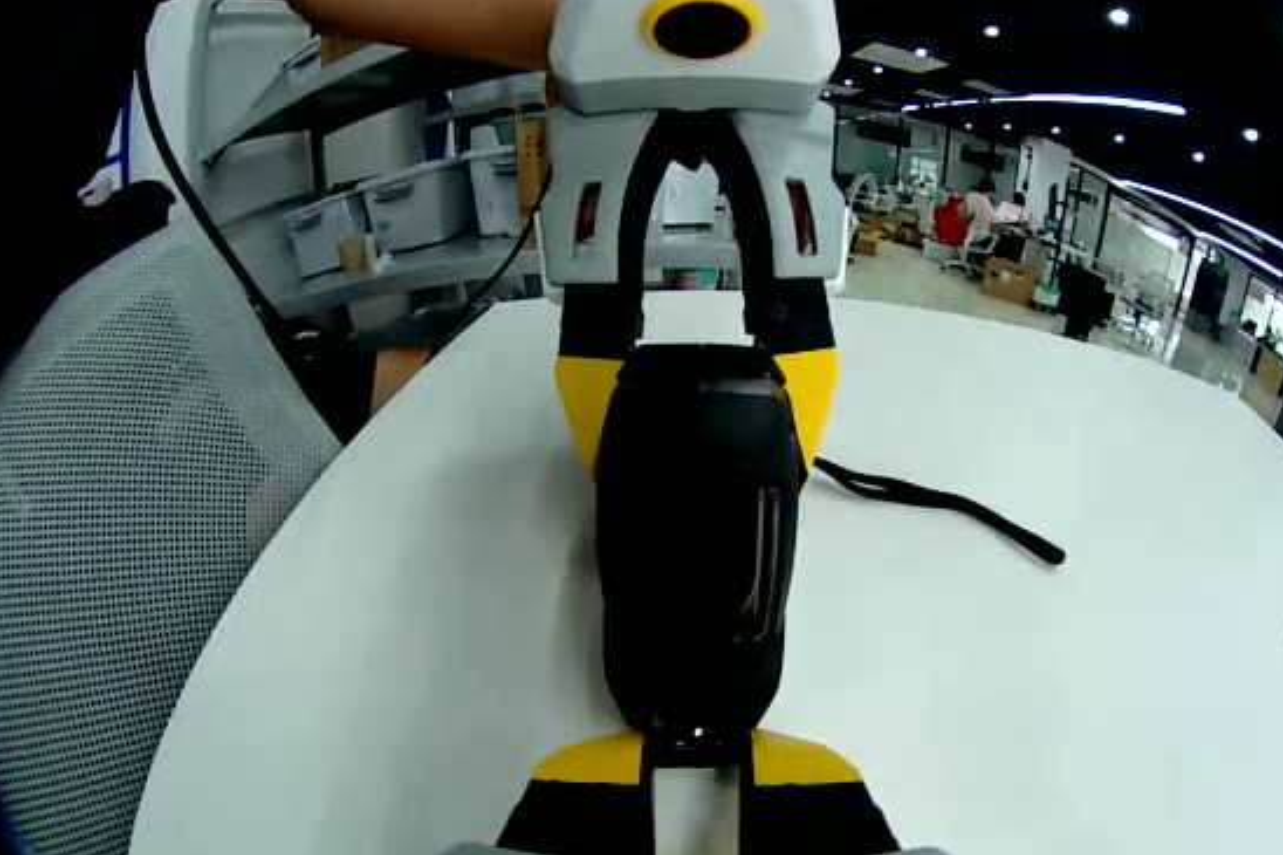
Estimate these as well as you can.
The case less wide than 0.8 inches? (yes/no) -> no
What is the length of the case at its widest or tallest, whichever is longer? -> approx. 3.3 inches
Let me check the distance from the small blade hook near x=694, y=743 to the case near x=696, y=528. -> approx. 2.0 inches
